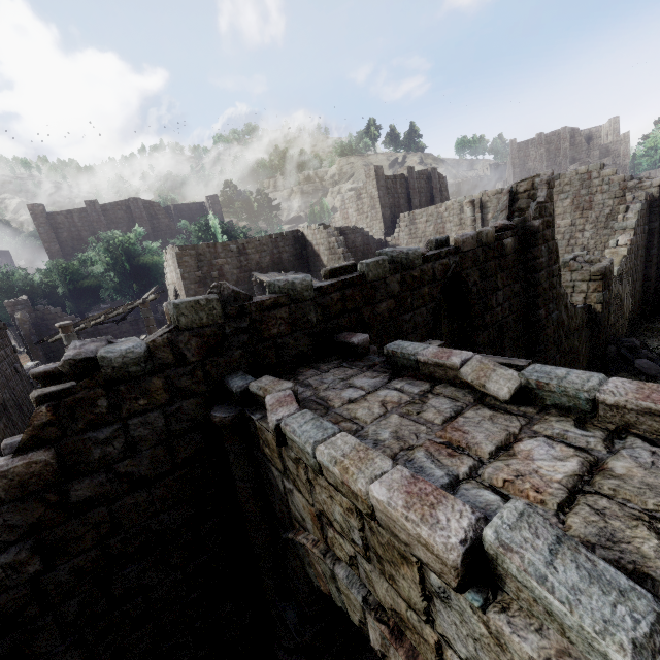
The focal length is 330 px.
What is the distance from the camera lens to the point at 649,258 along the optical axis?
60.5 ft

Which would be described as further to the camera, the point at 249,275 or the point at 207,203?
the point at 207,203

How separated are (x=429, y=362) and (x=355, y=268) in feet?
9.26

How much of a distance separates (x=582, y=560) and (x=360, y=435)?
1699 millimetres

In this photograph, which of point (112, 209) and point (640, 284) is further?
point (112, 209)

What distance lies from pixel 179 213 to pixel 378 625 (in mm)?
56126

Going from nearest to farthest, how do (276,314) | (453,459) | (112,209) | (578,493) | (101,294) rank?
(578,493) → (453,459) → (276,314) → (101,294) → (112,209)

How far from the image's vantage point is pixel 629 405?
225 cm

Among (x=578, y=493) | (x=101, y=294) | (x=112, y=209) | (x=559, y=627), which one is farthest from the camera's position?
(x=112, y=209)

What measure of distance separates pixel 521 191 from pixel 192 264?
63.3 ft

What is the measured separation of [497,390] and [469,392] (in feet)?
1.20

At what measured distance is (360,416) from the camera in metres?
3.15

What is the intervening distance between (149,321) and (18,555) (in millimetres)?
17153

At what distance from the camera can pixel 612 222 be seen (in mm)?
19453

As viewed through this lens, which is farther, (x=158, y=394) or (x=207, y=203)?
(x=207, y=203)

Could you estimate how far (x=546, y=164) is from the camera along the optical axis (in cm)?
7069

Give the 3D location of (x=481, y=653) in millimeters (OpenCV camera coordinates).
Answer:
(684, 1465, 1495)

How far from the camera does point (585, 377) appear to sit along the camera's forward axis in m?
2.55

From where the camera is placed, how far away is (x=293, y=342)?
477 cm

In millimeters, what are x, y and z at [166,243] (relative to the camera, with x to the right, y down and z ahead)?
(-20401, -10747, 41188)

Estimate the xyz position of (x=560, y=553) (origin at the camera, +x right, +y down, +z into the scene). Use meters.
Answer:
(0.93, 0.90, 1.33)

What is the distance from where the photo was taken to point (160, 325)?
3039 centimetres

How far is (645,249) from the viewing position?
59.6 feet
